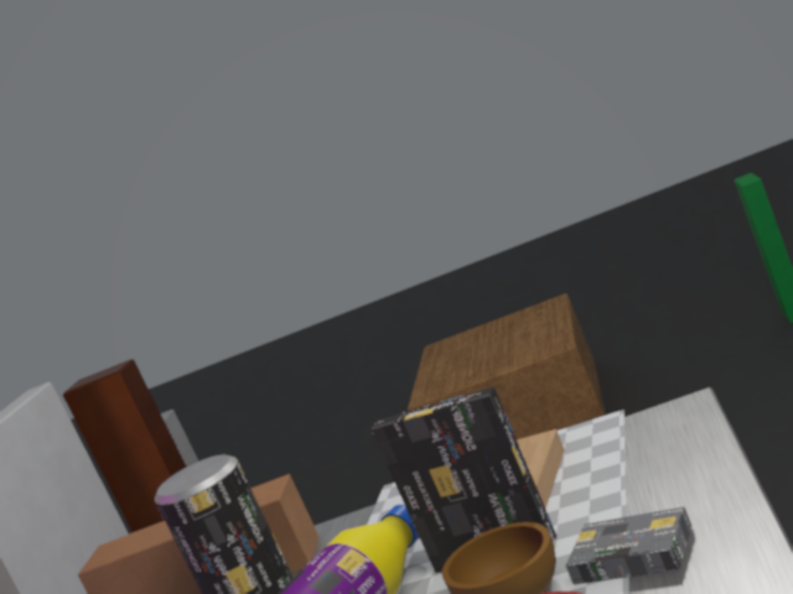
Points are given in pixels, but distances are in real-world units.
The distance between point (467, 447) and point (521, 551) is 7.6 cm.
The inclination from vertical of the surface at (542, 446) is 90 deg.
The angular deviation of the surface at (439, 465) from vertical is 0 deg.
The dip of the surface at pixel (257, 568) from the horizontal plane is 90 deg.
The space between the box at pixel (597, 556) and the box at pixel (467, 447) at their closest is 2.8 cm.
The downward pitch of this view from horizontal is 11 deg.
